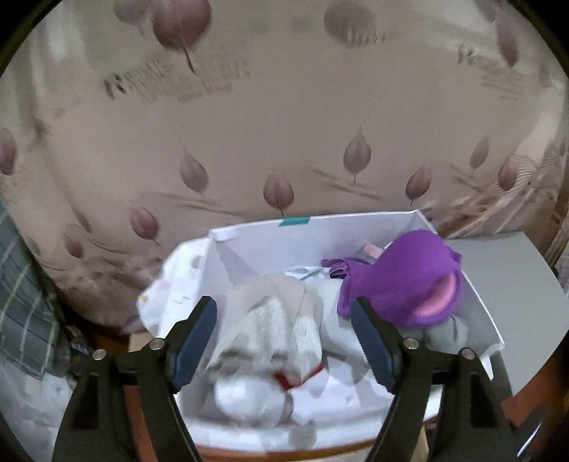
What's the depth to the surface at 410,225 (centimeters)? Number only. 28.8
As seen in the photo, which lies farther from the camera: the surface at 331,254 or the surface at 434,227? surface at 434,227
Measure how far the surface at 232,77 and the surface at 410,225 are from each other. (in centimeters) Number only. 33.7
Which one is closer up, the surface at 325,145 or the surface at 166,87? surface at 166,87
